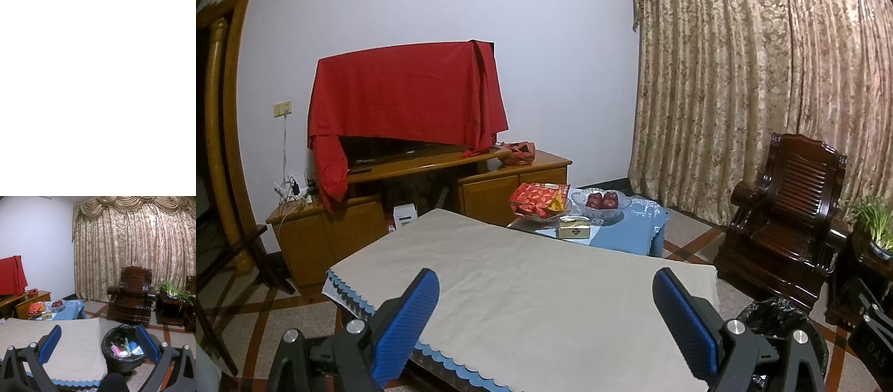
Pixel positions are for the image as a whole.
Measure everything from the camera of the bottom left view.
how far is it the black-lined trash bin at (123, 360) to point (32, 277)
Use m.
2.18
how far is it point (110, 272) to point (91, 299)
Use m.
1.01
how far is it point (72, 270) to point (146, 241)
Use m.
2.28
